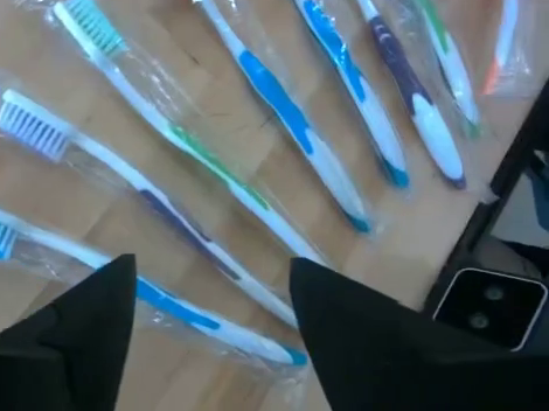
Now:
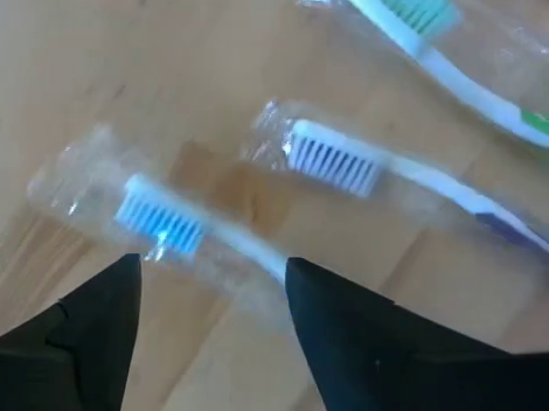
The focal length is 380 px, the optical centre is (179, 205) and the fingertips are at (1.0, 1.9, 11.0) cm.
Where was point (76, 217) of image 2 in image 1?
out of view
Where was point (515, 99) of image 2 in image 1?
[165, 113]
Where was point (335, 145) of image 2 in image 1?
[32, 112]
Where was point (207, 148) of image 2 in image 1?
out of view
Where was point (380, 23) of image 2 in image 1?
[78, 39]
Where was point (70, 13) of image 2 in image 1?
out of view
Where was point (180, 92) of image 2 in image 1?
out of view
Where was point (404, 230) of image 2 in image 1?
[91, 198]
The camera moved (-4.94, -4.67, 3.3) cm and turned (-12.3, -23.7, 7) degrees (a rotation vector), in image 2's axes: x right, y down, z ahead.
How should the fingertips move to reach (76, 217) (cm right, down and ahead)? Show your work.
Same point in image 1: out of view, so can't triangulate
Depth ≈ 12.9 cm
Right of the camera = (x - centre x) · depth / focal length = (76 - 179) · 12.9 / 380 = -3.5 cm
Down from the camera = (y - centre y) · depth / focal length = (217 - 205) · 12.9 / 380 = 0.4 cm
Offset = (right, down, depth) - fingertips = (-3.5, 0.4, 12.9) - (1.0, 1.9, 11.0) = (-4.5, -1.5, 1.9) cm
Between the fingers? no
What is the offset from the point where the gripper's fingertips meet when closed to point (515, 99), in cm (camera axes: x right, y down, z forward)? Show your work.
Same point in image 1: (165, 113)
Lens distortion: small
With the camera's turn undone = (165, 113) rotated by (12.3, 23.7, -7) degrees = (316, 1)
Shift in x = 316 - 515 = -199 px
Pixels from centre = 316 - 179 = 137 px
Depth = (focal length · move right - pixels from centre · move ahead) / shift = (380 · (-4.94) - 137 · 3.3) / (-199) = (-1877.2 - 452.1) / (-199) = -2329.3 / (-199) = 11.7 cm
Right of the camera ≈ 10.5 cm
Down from the camera ≈ -3.3 cm
Offset = (right, down, depth) - fingertips = (10.5, -3.3, 11.7) - (1.0, 1.9, 11.0) = (9.5, -5.2, 0.7) cm
Between the fingers? no
